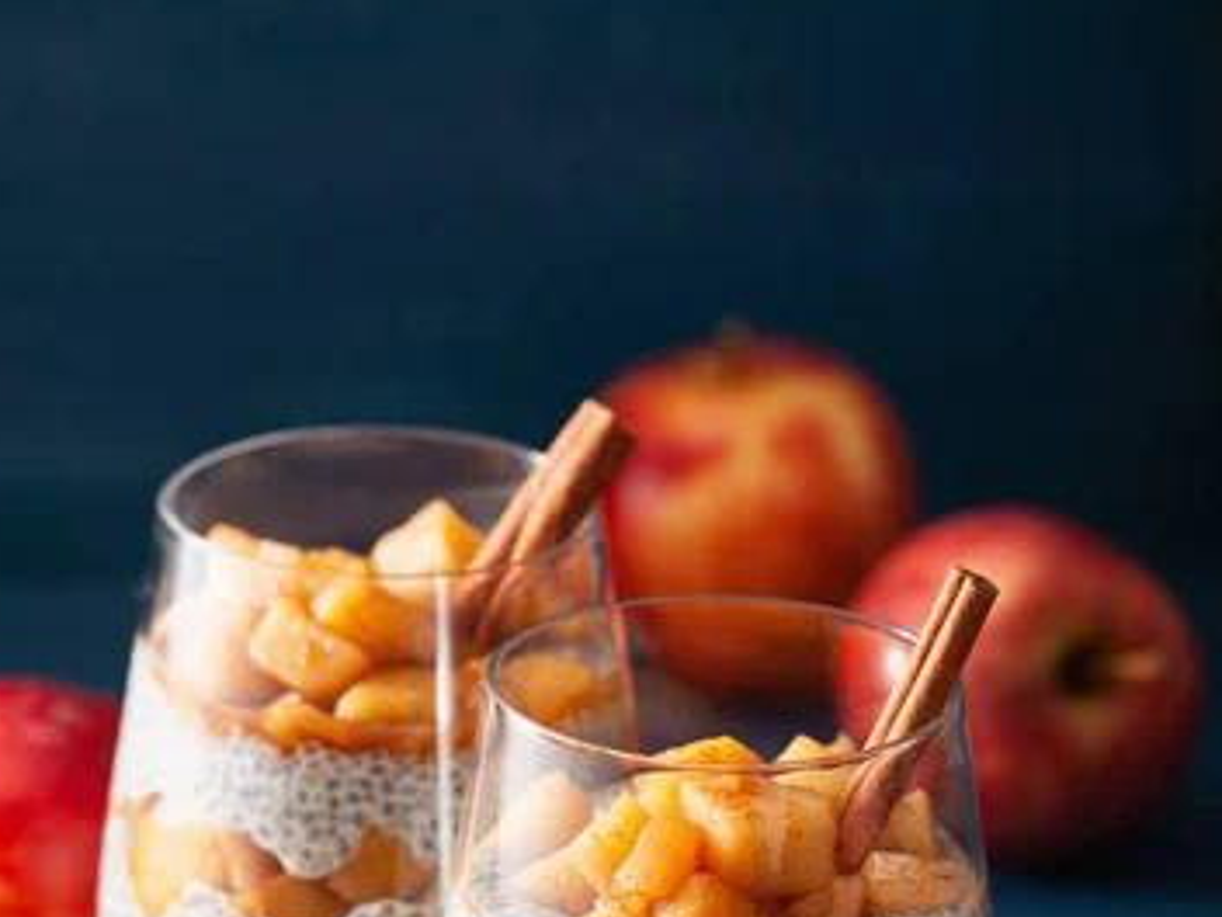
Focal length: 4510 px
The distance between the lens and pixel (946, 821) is 67 cm.
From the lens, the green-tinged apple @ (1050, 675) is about 93 cm away.
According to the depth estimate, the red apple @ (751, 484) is 101 cm from the camera.
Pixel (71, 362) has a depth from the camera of 108 cm.
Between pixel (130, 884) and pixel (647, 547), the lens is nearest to pixel (130, 884).
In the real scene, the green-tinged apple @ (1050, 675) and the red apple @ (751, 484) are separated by 11 cm, point to point.
